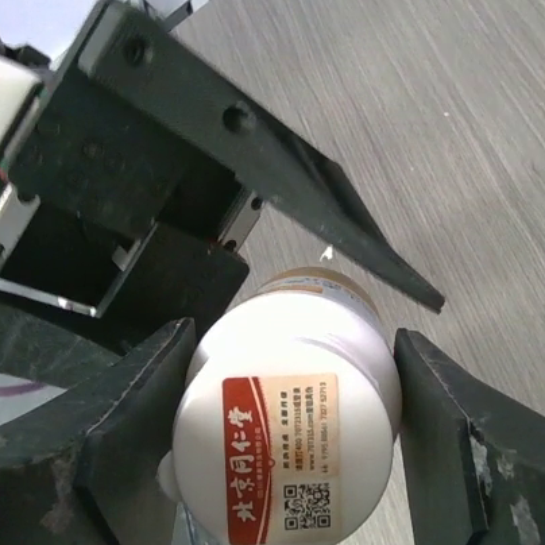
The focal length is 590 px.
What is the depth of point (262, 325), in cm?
11.8
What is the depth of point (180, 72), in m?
0.158
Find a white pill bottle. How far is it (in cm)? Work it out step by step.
Position in the image: (274, 468)
Endpoints: (190, 382), (393, 445)
Size in pixels = √((393 - 190)² + (445 - 382)²) = 213 px
Real size ≈ 3.9 cm
Depth = focal length · real size / size in pixels = 590 · 3.9 / 213 = 10.8 cm
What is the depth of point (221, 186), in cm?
20.7
